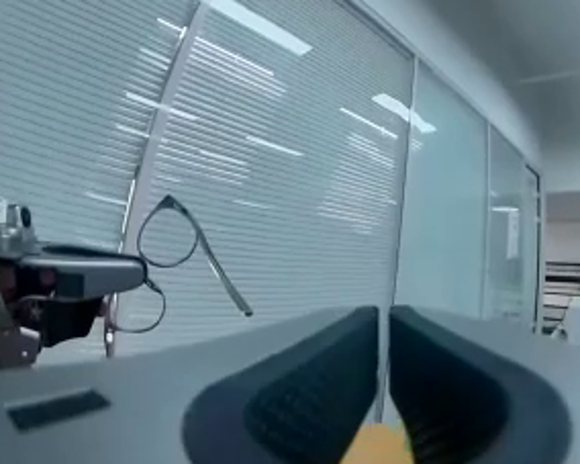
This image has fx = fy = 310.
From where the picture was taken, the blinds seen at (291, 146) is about 106 cm away.
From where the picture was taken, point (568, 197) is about 319 cm away.
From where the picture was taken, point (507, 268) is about 235 cm away.
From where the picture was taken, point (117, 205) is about 81 cm away.
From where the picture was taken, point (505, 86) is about 224 cm away.
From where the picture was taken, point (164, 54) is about 81 cm away.
